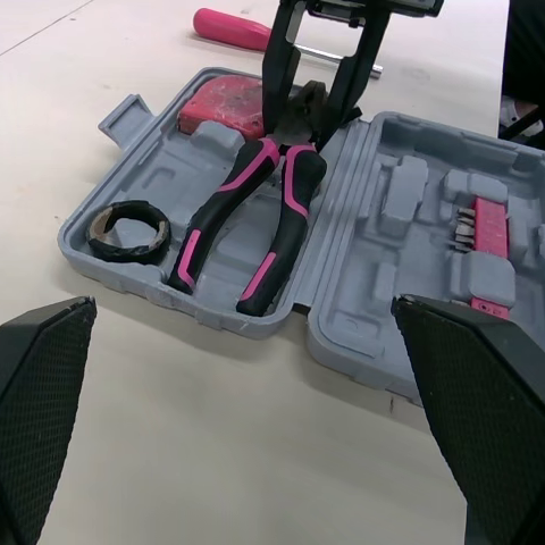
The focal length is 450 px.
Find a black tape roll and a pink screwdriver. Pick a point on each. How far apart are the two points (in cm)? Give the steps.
Black tape roll: at (137, 210), depth ≈ 23.7 cm
Pink screwdriver: at (214, 25), depth ≈ 38.8 cm
Offset in the image plane ≈ 18.8 cm
Depth offset = 38.8 - 23.7 = 15.1 cm
Total distance = √(offset in the image plane² + depth offset²) = √(18.8² + 15.1²) = 24.1 cm
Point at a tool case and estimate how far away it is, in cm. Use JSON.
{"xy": [402, 173], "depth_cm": 26.1}
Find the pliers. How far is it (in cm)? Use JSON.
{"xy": [296, 130], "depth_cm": 25.0}
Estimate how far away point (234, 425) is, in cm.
18.4
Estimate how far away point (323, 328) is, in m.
0.191
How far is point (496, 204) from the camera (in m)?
0.249
